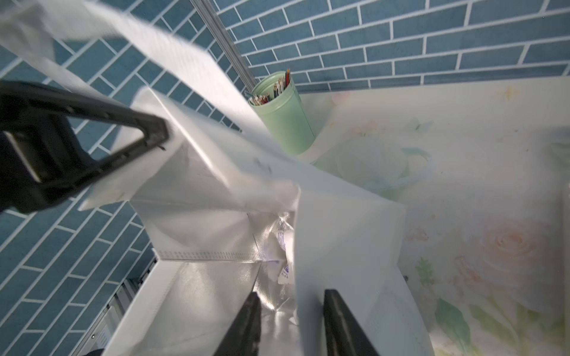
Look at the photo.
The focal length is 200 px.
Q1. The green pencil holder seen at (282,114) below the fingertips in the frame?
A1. No.

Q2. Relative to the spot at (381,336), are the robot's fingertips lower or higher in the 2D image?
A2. In the 2D image, the robot's fingertips appear higher than the spot at (381,336).

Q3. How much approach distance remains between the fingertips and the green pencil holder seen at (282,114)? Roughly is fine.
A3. That'd be 40 cm.

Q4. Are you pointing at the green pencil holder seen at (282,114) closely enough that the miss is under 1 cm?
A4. No.

